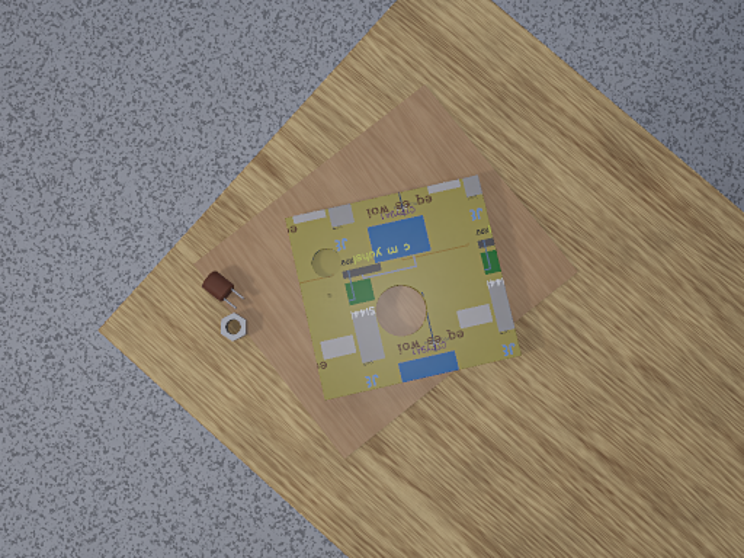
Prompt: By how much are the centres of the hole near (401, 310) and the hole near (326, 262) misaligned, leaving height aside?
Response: around 9.3 centimeters

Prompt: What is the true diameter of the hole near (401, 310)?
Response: around 5.4 centimeters

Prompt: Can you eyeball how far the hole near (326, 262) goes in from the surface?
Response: around 0.6 centimeters

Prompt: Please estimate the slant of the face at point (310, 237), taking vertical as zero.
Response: around 90 deg

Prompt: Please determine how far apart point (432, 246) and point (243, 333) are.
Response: around 21.7 centimeters

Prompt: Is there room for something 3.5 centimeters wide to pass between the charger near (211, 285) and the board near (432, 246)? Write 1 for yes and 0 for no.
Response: 1

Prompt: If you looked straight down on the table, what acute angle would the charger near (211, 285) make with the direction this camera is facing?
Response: around 51 deg

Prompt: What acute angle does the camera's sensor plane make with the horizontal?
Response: around 4 deg

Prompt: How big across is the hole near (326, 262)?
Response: around 3.1 centimeters

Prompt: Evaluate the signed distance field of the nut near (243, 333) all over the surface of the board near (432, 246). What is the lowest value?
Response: around 6.3 centimeters

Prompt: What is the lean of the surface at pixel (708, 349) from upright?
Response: around 90 deg

